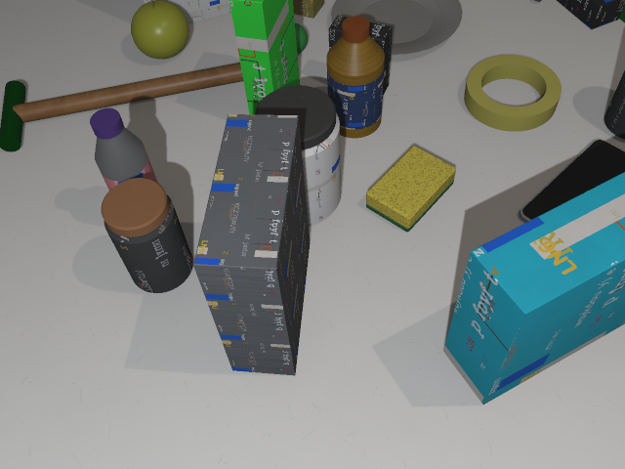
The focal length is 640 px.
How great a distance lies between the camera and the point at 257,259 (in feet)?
1.534

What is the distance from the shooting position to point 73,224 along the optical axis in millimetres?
741

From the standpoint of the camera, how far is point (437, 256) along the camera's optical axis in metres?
0.691

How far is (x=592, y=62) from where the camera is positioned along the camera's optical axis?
850 mm

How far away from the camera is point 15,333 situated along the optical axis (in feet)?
2.168

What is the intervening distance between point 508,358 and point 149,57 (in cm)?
63.3

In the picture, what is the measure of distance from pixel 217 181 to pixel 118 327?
239mm

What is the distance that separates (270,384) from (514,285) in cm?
26.0

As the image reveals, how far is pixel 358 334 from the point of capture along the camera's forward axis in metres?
0.643

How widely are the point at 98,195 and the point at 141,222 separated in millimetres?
207

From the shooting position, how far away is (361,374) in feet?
2.029

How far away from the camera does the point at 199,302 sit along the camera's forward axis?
67.2 cm

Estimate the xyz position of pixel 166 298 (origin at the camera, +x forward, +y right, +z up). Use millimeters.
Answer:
(677, -156, -68)

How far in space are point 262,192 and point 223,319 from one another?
0.115 metres

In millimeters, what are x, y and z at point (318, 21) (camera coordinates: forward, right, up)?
(931, 9, 307)

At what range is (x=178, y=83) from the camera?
0.841 metres

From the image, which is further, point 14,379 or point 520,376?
point 14,379

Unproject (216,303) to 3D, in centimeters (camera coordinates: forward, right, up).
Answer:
(51.4, -7.8, -5.5)

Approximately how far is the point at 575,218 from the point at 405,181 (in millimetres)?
245
